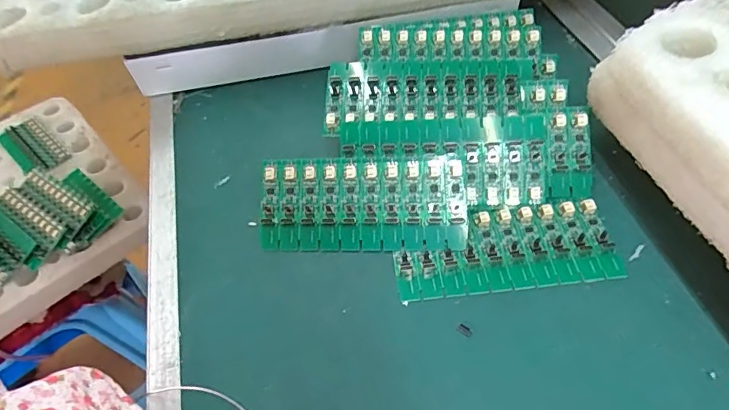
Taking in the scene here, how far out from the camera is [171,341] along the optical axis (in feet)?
0.94

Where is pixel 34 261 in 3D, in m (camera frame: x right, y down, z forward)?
(-0.396, 0.068, 0.572)

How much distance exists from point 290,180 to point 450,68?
0.475 feet

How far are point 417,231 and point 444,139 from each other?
2.66 inches

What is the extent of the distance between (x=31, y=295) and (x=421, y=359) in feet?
1.69

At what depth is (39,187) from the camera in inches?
24.54

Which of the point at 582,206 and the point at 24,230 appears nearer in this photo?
the point at 582,206

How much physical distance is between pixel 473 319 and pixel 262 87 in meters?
0.28

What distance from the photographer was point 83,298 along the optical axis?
24.61 inches

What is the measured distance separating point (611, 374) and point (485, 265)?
9.0 centimetres

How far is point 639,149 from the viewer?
0.29m

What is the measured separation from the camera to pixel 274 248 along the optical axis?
1.062 feet

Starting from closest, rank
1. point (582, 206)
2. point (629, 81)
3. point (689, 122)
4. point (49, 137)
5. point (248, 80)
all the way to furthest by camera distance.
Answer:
point (689, 122) < point (629, 81) < point (582, 206) < point (248, 80) < point (49, 137)

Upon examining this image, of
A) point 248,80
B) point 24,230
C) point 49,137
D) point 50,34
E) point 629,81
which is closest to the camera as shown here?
point 629,81

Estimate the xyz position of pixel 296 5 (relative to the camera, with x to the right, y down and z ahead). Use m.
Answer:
(-0.055, -0.161, 0.385)

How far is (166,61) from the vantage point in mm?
400

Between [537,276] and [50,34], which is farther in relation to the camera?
[50,34]

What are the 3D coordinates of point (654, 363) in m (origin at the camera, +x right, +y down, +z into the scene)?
(0.157, 0.086, 0.258)

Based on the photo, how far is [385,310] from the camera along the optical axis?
0.29 metres

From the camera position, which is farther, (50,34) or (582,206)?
(50,34)

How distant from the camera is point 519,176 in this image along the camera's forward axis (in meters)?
0.33

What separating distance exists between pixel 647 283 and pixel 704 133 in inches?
3.88

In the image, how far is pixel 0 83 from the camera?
148.6 cm
